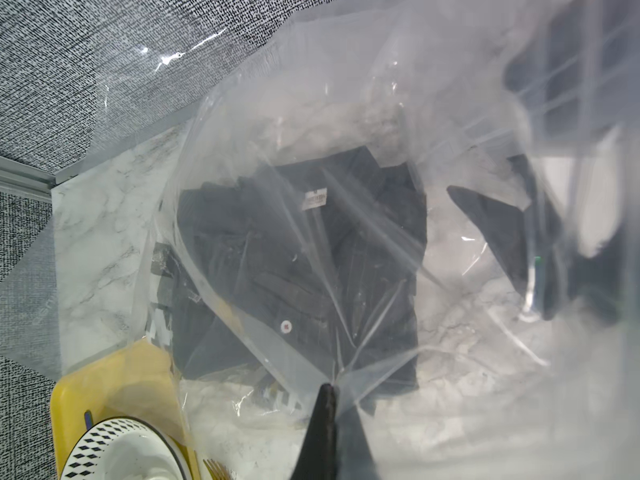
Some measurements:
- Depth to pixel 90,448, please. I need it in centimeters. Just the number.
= 31.9
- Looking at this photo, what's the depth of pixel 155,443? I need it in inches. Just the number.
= 12.7
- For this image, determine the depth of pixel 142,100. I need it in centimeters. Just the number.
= 43.6
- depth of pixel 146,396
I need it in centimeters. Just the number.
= 36.2
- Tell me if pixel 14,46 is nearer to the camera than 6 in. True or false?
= false
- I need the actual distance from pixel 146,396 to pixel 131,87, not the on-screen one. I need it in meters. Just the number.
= 0.416
